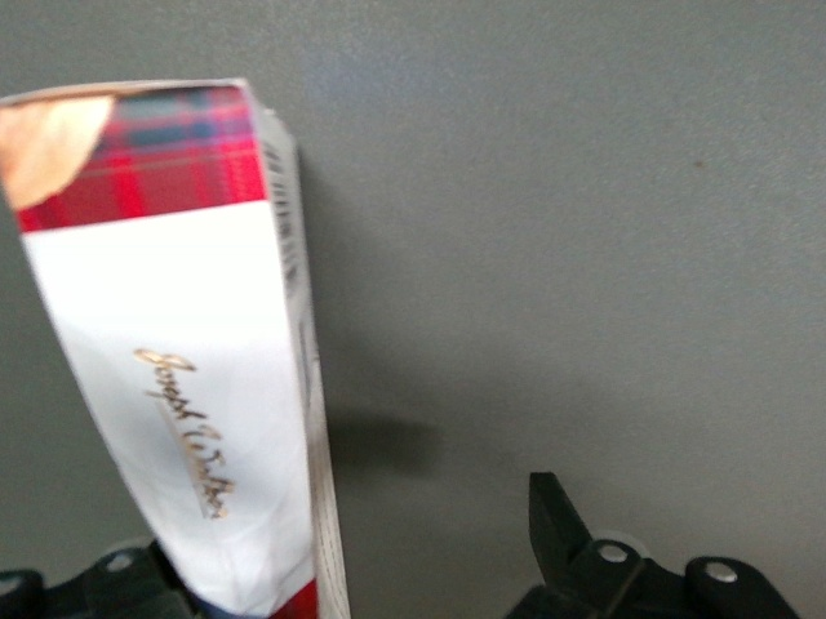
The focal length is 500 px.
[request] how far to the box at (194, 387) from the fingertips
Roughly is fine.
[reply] 4 inches
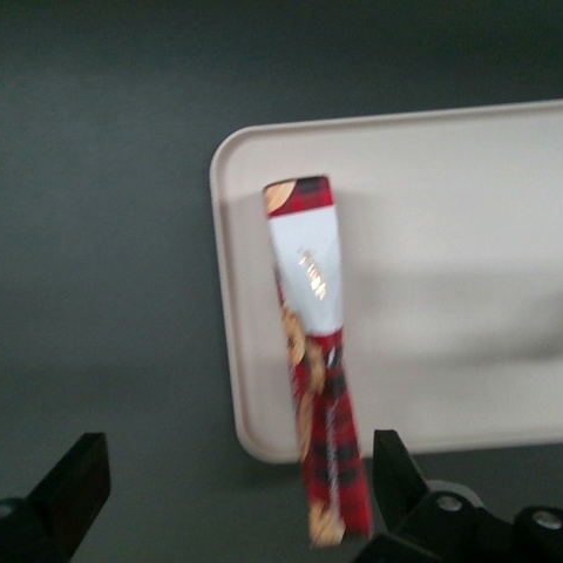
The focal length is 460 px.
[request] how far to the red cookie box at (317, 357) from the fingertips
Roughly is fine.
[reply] 5 inches
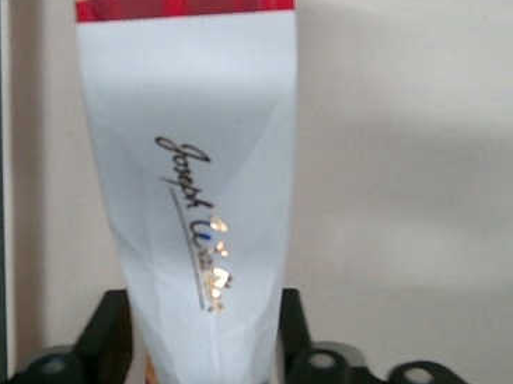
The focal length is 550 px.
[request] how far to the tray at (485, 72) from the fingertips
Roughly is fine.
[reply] 5 inches
